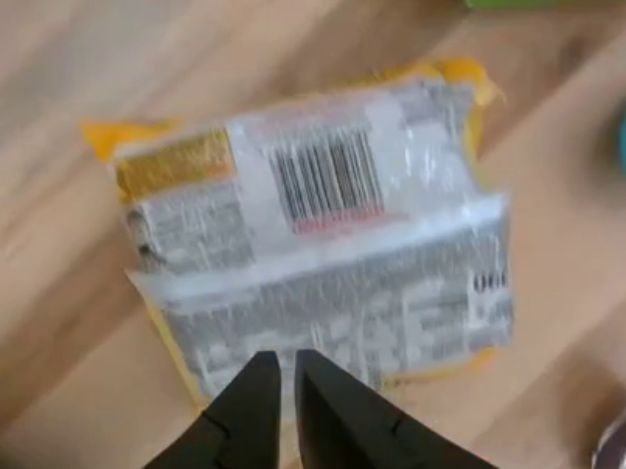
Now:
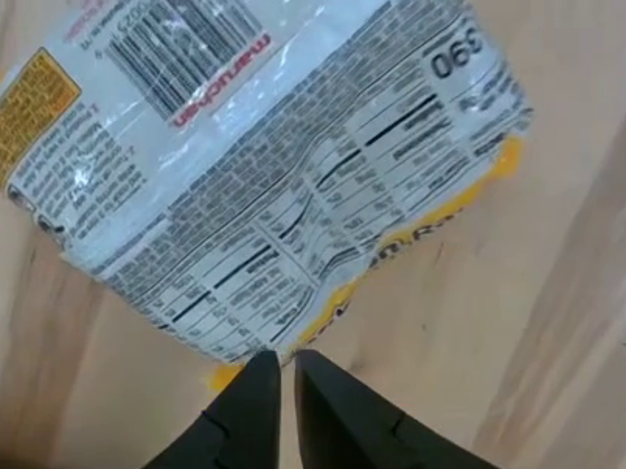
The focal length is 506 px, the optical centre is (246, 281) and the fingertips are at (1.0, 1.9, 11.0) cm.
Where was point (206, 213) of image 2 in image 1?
[284, 304]
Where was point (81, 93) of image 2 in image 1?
[235, 175]
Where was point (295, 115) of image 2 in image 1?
[380, 268]
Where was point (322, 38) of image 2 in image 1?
[421, 229]
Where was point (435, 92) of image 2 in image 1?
[468, 297]
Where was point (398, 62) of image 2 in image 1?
[457, 267]
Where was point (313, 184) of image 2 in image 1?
[364, 318]
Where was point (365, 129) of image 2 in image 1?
[414, 298]
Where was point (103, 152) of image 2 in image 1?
[230, 223]
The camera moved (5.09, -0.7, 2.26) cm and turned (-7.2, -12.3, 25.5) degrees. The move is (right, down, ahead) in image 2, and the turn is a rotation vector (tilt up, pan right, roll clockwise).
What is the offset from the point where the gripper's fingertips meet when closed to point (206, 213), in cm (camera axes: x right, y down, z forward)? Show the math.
Same point in image 1: (284, 304)
Lens distortion: small
Without the rotation = (284, 304) rotated by (7.2, 12.3, -25.5) degrees = (386, 198)
Disparity in x = 386 − 206 = 180 px
Pixels from centre = 386 − 246 = 140 px
Depth = (focal length × move right − pixels from centre × move ahead) / disparity = (506 × 5.09 − 140 × 2.26) / 180 = (2575.54 − 316.4) / 180 = 2259.14 / 180 = 12.6 cm
Right of the camera = (x − centre x) × depth / focal length = (206 − 246) × 12.6 / 506 = -1.0 cm
Down from the camera = (y − centre y) × depth / focal length = (213 − 281) × 12.6 / 506 = -1.7 cm
From the fingertips = (right, down, depth) − fingertips = (-1.0, -1.7, 12.6) − (1.0, 1.9, 11.0) = (-2.0, -3.6, 1.6) cm
Between the fingers? no
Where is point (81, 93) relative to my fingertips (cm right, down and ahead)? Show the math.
Same point in image 1: (235, 175)
Lens distortion: small
Without the rotation = (235, 175) rotated by (7.2, 12.3, -25.5) degrees = (281, 99)
Disparity in x = 281 − 81 = 200 px
Pixels from centre = 281 − 246 = 35 px
Depth = (focal length × move right − pixels from centre × move ahead) / disparity = (506 × 5.09 − 35 × 2.26) / 200 = (2575.54 − 79.1) / 200 = 2496.44 / 200 = 12.5 cm
Right of the camera = (x − centre x) × depth / focal length = (81 − 246) × 12.5 / 506 = -4.1 cm
Down from the camera = (y − centre y) × depth / focal length = (93 − 281) × 12.5 / 506 = -4.6 cm
From the fingertips = (right, down, depth) − fingertips = (-4.1, -4.6, 12.5) − (1.0, 1.9, 11.0) = (-5.1, -6.5, 1.5) cm
Between the fingers? no
